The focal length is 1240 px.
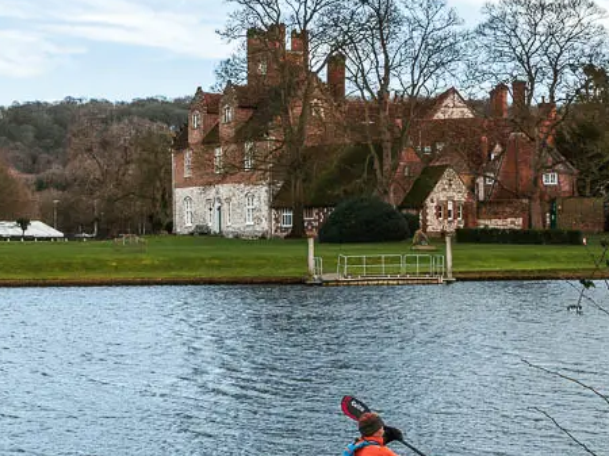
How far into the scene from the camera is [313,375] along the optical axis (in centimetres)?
2107

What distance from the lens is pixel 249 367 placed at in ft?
72.6

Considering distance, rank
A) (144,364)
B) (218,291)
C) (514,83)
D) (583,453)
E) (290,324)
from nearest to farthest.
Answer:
(583,453), (144,364), (290,324), (218,291), (514,83)

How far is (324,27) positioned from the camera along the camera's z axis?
55.5 m

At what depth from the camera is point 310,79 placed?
187ft

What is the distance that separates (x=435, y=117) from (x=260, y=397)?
53731mm

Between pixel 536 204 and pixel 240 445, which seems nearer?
pixel 240 445

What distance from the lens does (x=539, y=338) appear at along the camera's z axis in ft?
84.2

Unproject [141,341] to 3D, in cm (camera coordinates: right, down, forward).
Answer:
(-346, 240, 2631)

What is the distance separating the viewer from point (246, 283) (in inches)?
1683

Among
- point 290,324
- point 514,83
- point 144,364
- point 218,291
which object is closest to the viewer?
point 144,364

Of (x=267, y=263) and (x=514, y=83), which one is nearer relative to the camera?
(x=267, y=263)

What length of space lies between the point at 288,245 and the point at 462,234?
9.44m

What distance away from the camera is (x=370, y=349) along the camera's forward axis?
963 inches

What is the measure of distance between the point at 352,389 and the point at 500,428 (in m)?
3.91

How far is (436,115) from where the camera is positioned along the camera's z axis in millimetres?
72887

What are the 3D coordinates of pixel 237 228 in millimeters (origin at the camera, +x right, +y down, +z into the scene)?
(-3934, -9, 72703)

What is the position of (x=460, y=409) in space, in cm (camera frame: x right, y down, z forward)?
(221, 257, 1770)

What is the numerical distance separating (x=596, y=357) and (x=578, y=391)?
9.77 ft

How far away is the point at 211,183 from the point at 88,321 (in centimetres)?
4381

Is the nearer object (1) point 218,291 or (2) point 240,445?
(2) point 240,445

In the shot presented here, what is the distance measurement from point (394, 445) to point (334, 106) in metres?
45.5

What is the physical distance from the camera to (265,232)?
70292 mm
